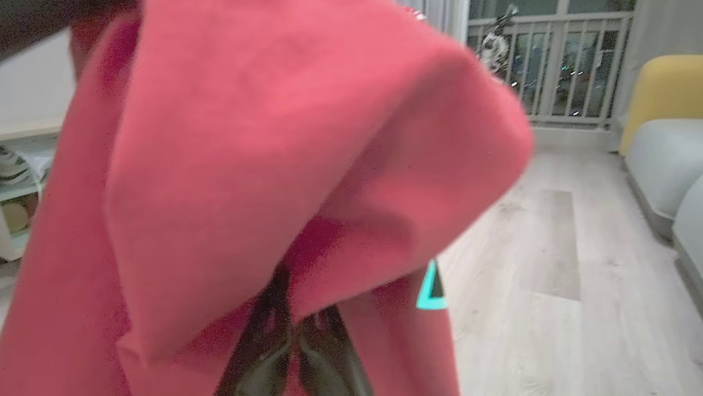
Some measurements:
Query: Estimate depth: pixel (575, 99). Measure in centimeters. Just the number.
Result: 359.4
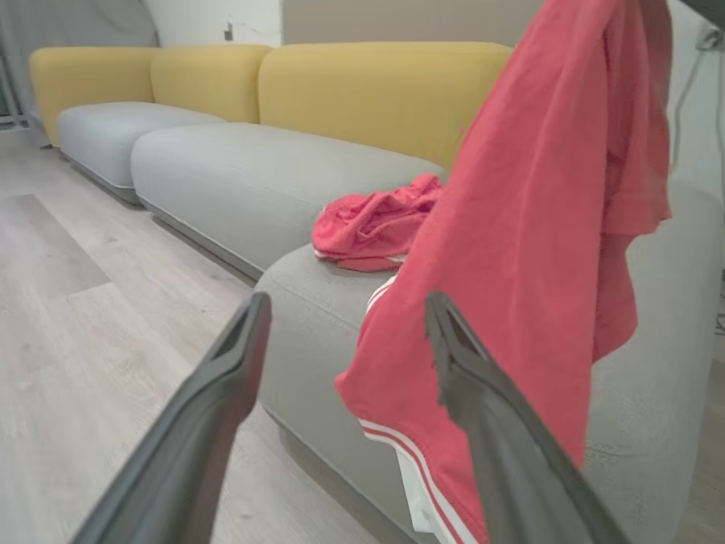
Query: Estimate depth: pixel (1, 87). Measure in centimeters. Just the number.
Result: 272.3
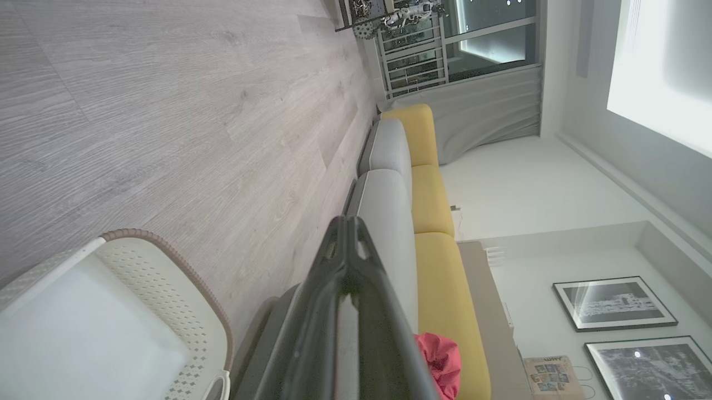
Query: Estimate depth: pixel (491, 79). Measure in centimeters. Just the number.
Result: 342.0
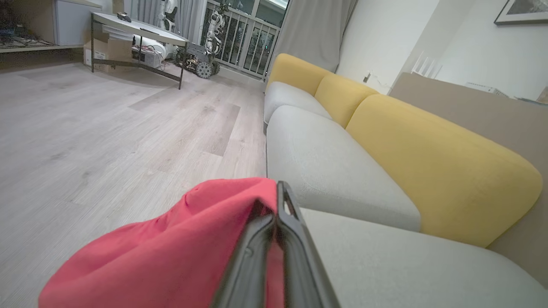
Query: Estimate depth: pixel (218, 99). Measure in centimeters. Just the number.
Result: 238.1
